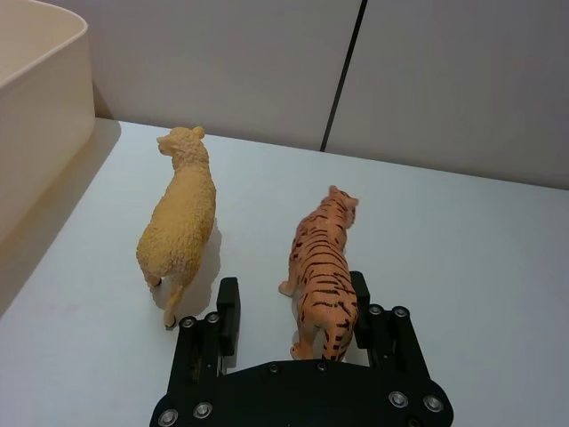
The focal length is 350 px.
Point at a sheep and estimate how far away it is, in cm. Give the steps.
Pixel: (178, 222)
Opposite edges: (149, 221), (211, 233)
Size in pixels = √((211 - 149)² + (233 - 221)²) = 63 px
Physical size ≈ 2.7 cm
Depth = focal length × physical size / size in pixels = 350 × 2.7 / 63 = 15.0 cm
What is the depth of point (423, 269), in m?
0.24
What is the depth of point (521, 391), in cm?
18.1
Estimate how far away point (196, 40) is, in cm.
26.1
